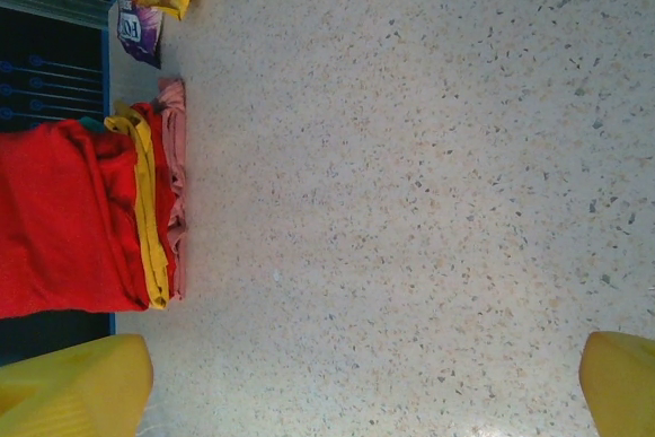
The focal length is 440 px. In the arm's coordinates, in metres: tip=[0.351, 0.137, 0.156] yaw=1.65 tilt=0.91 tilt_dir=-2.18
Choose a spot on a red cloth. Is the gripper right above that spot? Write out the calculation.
Red cloth: at (67, 237)
Spot straight below the gripper: (594, 283)
Error right in the picture ≈ -0.447 m
Error up in the picture ≈ 0.013 m
Picture right, in the arm's axes = (cos(yaw), sin(yaw)) = (cos(1.65), sin(1.65)) = (-0.079, 0.997)
Picture up, in the arm's axes = (-sin(yaw), cos(yaw)) = (-0.997, -0.079)
Move = error right × picture right + error up × picture up = -0.447 × (-0.079, 0.997) + 0.013 × (-0.997, -0.079) = (0.022, -0.447) m
New position = tip + move = (0.351, 0.137) + (0.022, -0.447) = (0.373, -0.310) m
Distance to move = √(0.022² + (-0.447)²) = 0.448 m
Lined up (within 0.02 m)? 0.448 ≥ 0.02, so no
